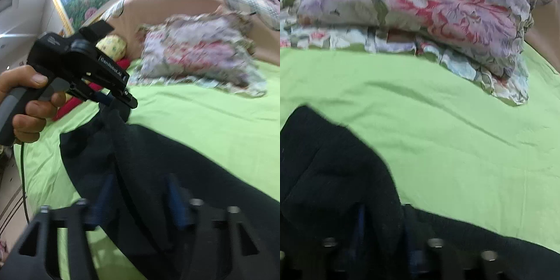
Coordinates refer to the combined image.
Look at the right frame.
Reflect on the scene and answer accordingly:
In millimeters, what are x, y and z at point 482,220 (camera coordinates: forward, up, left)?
(215, -103, -89)

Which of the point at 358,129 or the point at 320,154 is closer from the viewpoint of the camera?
the point at 320,154

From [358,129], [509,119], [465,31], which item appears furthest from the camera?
[509,119]

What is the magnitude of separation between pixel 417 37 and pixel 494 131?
0.176 m

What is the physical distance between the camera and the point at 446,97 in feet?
0.782

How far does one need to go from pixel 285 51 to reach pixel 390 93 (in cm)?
16.4

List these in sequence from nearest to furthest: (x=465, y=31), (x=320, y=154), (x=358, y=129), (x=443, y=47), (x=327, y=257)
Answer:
(x=327, y=257) < (x=320, y=154) < (x=358, y=129) < (x=465, y=31) < (x=443, y=47)

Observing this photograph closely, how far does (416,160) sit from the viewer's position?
7.87 inches

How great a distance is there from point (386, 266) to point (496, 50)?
11.92 inches

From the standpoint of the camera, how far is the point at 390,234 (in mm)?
105

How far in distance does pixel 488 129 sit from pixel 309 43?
28.3cm

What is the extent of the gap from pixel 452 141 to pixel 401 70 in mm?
113

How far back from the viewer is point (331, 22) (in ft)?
0.651

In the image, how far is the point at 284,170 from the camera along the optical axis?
0.418 ft

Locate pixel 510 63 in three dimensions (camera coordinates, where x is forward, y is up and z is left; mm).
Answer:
(261, 132, -161)

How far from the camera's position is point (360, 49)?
211 mm

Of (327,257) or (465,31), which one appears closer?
(327,257)

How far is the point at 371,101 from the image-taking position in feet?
0.645

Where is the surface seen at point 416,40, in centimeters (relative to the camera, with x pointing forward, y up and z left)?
(23.3, 14.5, -0.2)

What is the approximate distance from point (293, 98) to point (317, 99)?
31mm

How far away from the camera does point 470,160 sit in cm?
23.0

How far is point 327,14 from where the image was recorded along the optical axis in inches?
7.32

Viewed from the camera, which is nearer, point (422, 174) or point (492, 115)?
point (422, 174)
